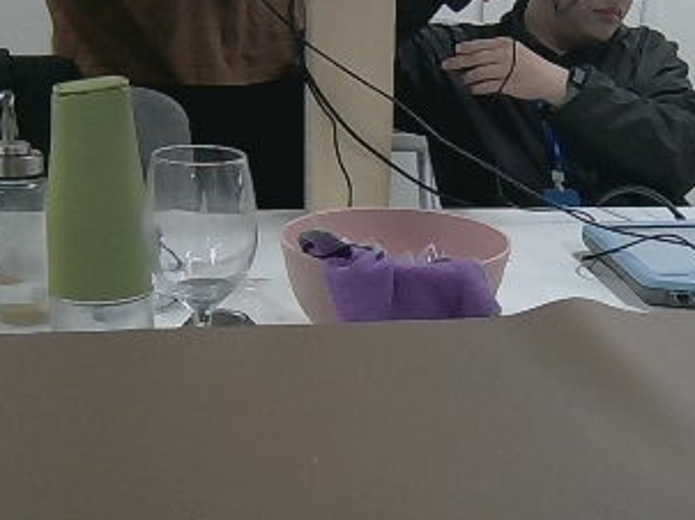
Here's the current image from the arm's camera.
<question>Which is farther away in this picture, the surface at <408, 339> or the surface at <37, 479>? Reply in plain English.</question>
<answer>The more distant is the surface at <408, 339>.</answer>
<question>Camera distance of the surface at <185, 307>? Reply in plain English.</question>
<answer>Its depth is about 76.2 centimetres.</answer>
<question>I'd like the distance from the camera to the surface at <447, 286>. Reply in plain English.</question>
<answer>It's 81.4 centimetres away.</answer>
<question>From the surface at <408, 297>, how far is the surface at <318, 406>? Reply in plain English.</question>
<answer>Estimated: 25.5 centimetres.</answer>
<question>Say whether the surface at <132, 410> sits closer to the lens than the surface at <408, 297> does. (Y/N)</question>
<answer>Y.</answer>
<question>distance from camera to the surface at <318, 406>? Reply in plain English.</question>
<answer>Around 57.0 centimetres.</answer>
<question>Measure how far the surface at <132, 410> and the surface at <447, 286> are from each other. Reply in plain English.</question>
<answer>Best guess: 31.7 centimetres.</answer>
